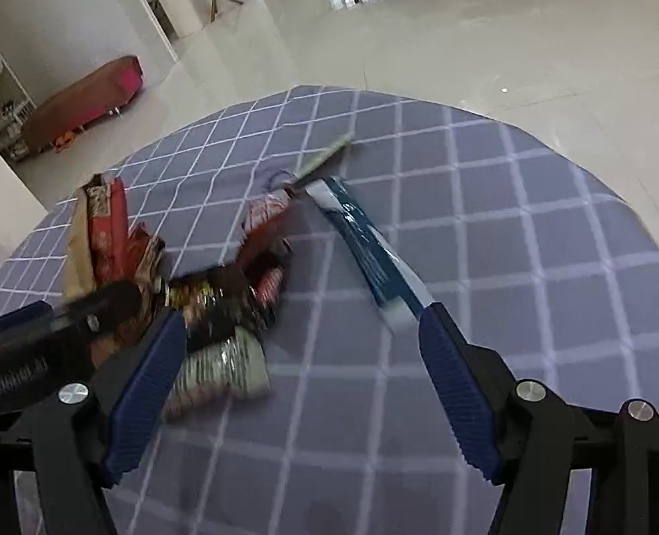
camera depth of point (217,525)	0.139 m.
camera-to-point (251,78) distance	2.156 m.
measured depth of point (69,50)	2.366 m.
point (417,486) depth value	0.132 m.
range delta point (505,70) minus point (207,374)	1.264 m.
point (394,218) ↔ point (417,486) distance	0.131 m.
camera-to-point (394,218) distance	0.210 m.
